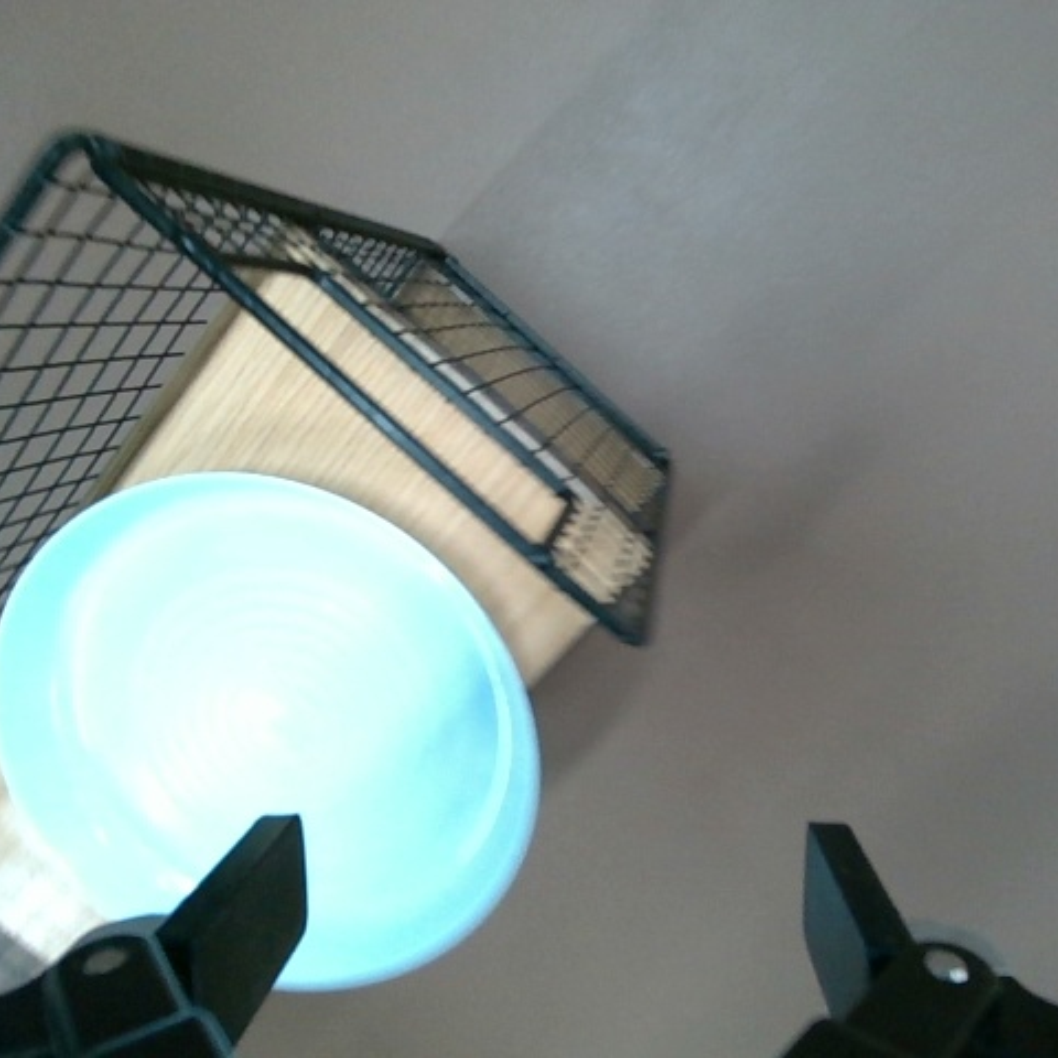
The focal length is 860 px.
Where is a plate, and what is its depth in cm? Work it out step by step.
Position in the image: (230, 649)
Opposite edges: (2, 619), (533, 830)
Apparent size = √((533 − 2)² + (830 − 619)²) = 571 px
True size ≈ 18.3 cm
Distance = focal length × true size ÷ apparent size = 860 × 18.3 ÷ 571 = 27.6 cm
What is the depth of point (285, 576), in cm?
27.7
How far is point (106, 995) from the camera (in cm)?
10.0
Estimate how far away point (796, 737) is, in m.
0.46
